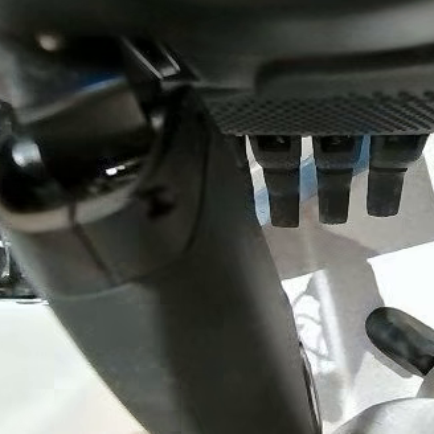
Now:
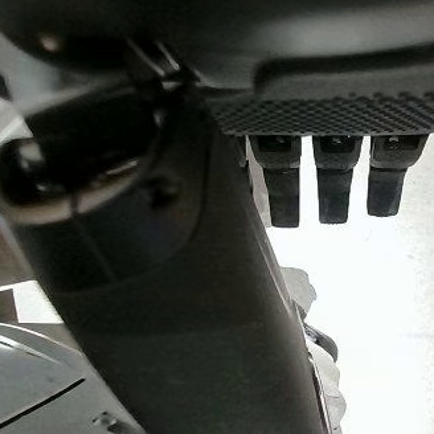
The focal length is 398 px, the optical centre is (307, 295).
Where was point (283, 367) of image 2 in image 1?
on the gripper
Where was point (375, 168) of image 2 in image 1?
on the gripper
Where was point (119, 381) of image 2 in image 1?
on the gripper
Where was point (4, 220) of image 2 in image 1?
on the gripper
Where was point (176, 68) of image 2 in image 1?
on the gripper
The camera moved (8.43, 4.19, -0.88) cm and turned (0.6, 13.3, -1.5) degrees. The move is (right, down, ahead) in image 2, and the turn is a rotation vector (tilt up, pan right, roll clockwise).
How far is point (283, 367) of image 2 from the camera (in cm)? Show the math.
Match in image 1: it moves with the camera, so can't triangulate
Depth by eye ≈ 6.8 cm
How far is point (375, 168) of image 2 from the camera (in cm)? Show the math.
Match in image 1: it moves with the camera, so can't triangulate
Depth by eye ≈ 14.6 cm
